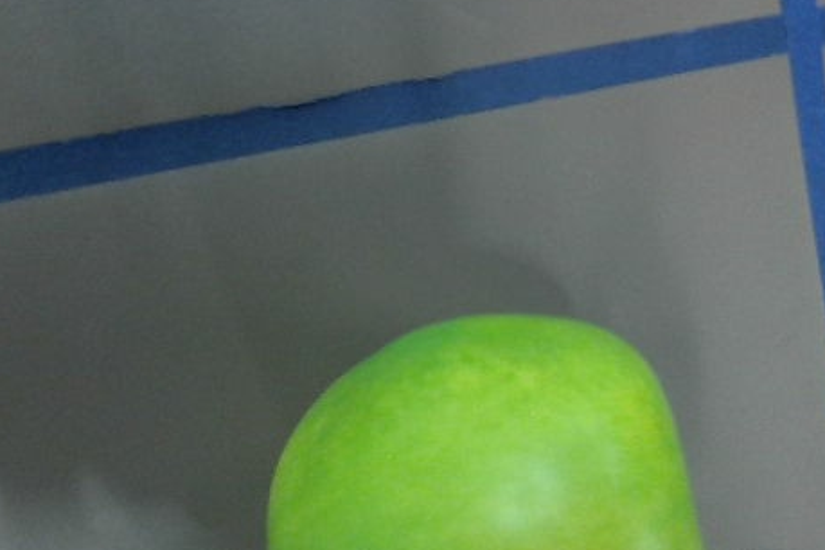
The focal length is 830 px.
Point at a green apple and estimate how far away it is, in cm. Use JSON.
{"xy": [487, 536], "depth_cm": 13.7}
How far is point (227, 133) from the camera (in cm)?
17.5
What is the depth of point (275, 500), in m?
0.15
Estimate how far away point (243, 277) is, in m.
0.18
